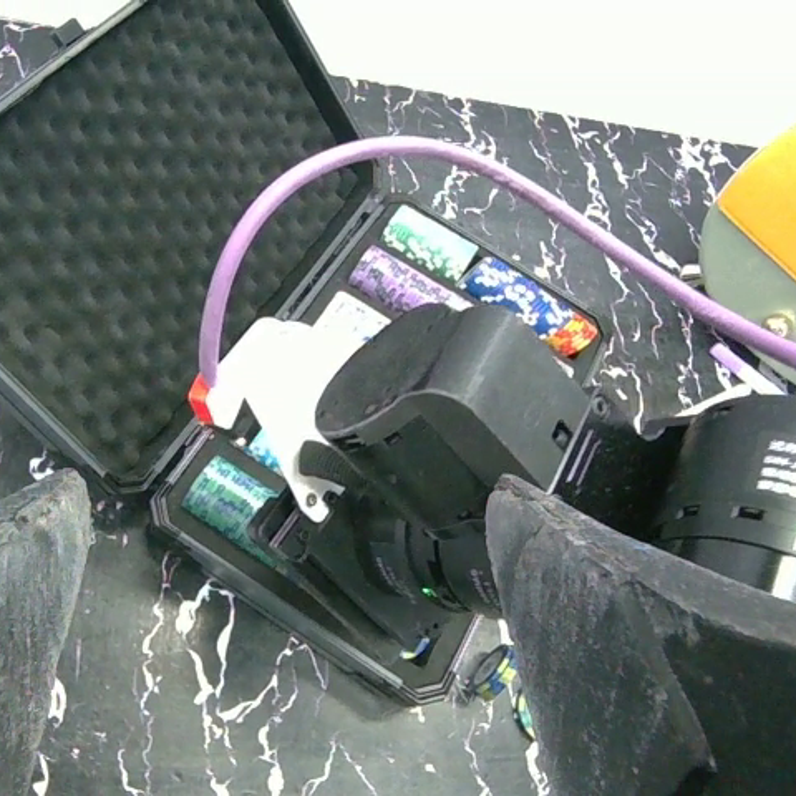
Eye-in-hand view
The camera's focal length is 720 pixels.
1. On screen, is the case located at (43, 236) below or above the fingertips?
Above.
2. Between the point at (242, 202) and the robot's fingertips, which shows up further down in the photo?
The robot's fingertips.
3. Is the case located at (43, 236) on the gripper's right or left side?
Left.
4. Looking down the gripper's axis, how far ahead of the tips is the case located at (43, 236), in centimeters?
Approx. 25.2 cm.
